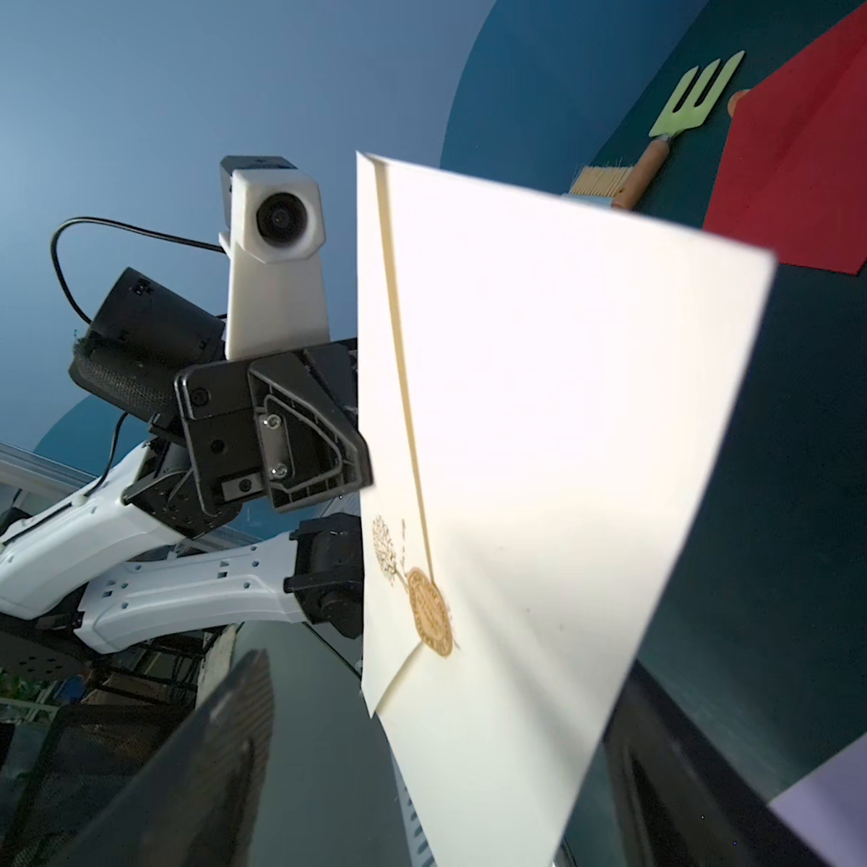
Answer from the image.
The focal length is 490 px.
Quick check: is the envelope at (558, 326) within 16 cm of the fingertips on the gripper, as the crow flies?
yes
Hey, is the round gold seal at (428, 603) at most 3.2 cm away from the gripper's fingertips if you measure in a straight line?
no
